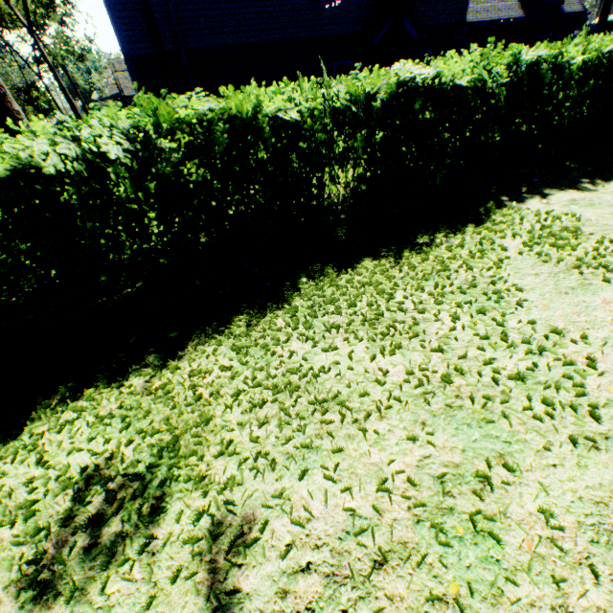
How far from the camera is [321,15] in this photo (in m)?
12.8

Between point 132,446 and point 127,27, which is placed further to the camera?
point 127,27

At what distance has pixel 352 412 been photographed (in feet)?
9.41

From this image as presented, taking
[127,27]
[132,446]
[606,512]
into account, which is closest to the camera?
[606,512]

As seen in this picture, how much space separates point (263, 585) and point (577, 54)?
487 inches

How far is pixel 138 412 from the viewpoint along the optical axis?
3229 mm

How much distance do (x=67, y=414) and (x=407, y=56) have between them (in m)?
19.0

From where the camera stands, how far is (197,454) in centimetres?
274

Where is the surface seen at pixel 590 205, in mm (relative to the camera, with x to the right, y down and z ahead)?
(5259, -1871, 5676)

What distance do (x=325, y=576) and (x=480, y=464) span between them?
4.57 feet

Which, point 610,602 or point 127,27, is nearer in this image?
point 610,602

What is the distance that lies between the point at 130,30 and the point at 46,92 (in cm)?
6316

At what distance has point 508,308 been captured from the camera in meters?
3.72

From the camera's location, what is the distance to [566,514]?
6.79 feet

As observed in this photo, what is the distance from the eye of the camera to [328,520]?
2223mm

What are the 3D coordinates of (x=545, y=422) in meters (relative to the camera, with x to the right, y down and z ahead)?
(2.01, 0.98, 2.58)

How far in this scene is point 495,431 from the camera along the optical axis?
8.43 ft

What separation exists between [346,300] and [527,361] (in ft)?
6.86

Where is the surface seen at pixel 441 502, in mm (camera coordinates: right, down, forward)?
(972, 1414, 2213)

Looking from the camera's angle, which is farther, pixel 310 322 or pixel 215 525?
pixel 310 322

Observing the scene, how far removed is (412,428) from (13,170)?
538 centimetres

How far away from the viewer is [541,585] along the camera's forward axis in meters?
1.82

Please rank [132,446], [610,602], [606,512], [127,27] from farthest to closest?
[127,27] → [132,446] → [606,512] → [610,602]
